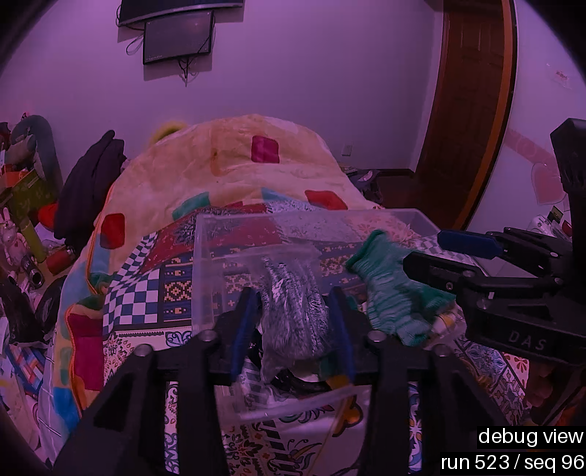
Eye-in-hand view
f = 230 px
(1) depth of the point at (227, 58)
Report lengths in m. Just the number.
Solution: 0.971
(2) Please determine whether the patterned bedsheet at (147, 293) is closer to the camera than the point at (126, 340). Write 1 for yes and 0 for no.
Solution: 0
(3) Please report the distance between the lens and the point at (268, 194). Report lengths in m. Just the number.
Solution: 0.433
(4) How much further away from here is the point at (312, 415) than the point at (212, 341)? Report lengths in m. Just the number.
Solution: 0.059
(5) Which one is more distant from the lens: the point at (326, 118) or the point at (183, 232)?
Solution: point at (326, 118)
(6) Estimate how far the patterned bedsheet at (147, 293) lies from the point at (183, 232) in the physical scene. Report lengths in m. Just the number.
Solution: 0.134
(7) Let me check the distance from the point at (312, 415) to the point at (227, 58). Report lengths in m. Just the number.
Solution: 1.506
